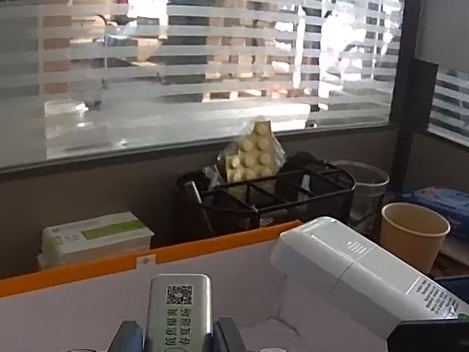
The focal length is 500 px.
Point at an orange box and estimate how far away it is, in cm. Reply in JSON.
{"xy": [62, 285], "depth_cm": 33.8}
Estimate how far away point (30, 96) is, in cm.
41.5
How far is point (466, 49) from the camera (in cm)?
58.4
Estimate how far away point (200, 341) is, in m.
0.12
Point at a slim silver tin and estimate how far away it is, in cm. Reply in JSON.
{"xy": [179, 338], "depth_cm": 12.5}
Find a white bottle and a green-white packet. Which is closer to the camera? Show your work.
White bottle: at (360, 268), depth ~ 19.2 cm
Green-white packet: at (95, 235), depth ~ 45.7 cm
Compare the depths: 19.2 < 45.7
Answer: white bottle
